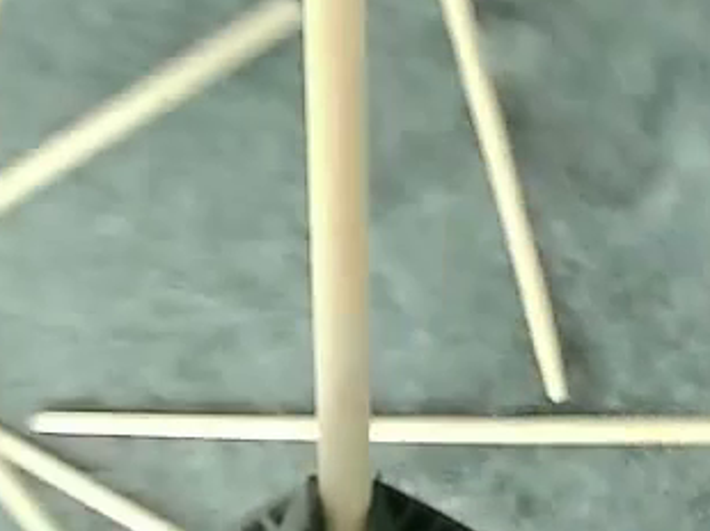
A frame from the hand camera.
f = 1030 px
the camera and the point at (598, 1) more than 38 cm apart?

No.

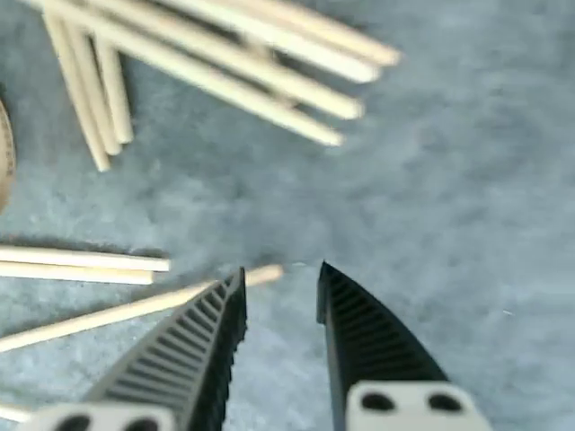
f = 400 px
the camera and the point at (401, 360) more than 20 cm apart?

No.

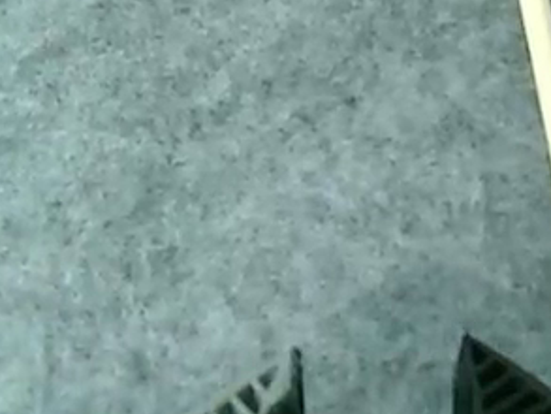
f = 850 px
the camera and the point at (420, 271) more than 20 cm apart?

No.

